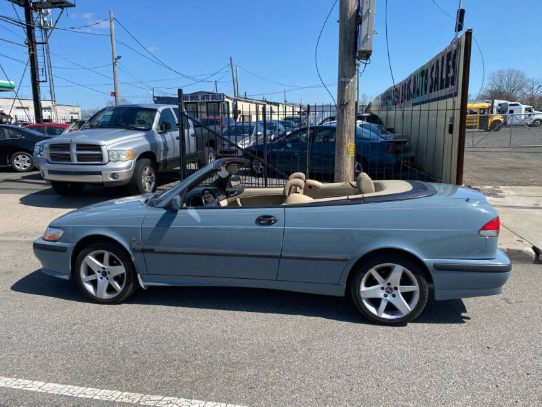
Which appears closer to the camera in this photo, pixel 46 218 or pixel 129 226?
pixel 129 226

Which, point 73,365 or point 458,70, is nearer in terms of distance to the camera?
point 73,365

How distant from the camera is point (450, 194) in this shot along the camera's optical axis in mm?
3797

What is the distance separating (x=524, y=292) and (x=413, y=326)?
161 cm

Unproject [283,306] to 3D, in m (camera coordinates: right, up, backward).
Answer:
(0.12, -1.00, -4.19)

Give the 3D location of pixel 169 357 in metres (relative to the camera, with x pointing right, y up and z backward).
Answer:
(-0.77, -1.16, -3.29)

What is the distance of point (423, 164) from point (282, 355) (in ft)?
34.2

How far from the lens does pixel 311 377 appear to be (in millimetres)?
2992

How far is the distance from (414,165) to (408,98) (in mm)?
4177

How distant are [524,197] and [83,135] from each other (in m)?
8.92

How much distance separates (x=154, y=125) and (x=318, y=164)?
162 inches

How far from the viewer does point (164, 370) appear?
3.10m

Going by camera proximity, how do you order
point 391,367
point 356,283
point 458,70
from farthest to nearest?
point 458,70 > point 356,283 > point 391,367

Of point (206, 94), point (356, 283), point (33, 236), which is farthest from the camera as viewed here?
point (206, 94)

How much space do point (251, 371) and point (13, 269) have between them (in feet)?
12.5

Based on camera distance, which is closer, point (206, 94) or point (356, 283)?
point (356, 283)

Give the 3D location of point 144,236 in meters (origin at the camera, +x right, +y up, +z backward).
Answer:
(-1.18, -0.31, -4.04)

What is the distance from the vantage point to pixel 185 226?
13.0 feet

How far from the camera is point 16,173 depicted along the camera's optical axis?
509 inches

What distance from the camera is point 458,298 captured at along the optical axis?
11.9 ft

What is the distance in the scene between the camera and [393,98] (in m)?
19.5

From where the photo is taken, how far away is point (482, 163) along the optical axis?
1586 centimetres

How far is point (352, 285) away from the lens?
12.3 feet
